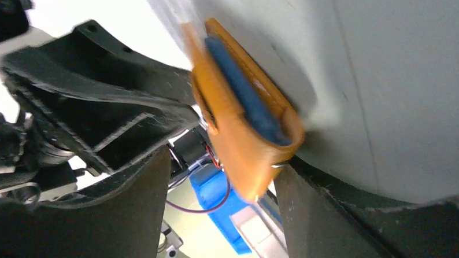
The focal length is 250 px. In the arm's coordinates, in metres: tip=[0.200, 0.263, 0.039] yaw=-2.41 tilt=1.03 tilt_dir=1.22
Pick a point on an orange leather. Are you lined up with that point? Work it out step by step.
Orange leather: pixel (247, 154)
Spot straight below the gripper: (257, 123)
Offset right in the picture ≈ 0.014 m (as if seen from straight overhead; perspective puts the point's pixel left of the landing spot)
Offset up in the picture ≈ 0.040 m (as if seen from straight overhead; perspective puts the point's pixel below the landing spot)
Picture right, in the arm's axes = (cos(yaw), sin(yaw)) = (cos(-2.41), sin(-2.41)) = (-0.744, -0.668)
Picture up, in the arm's axes = (-sin(yaw), cos(yaw)) = (0.668, -0.744)
Move = offset right * picture right + offset up * picture up = 0.014 * (-0.744, -0.668) + 0.040 * (0.668, -0.744) = (0.016, -0.039) m
New position = tip + move = (0.200, 0.263) + (0.016, -0.039) = (0.216, 0.224) m
Length of the move = sqrt(0.016^2 + (-0.039)^2) = 0.042 m
Lined up (within 0.02 m)? 0.042 >= 0.02, so no
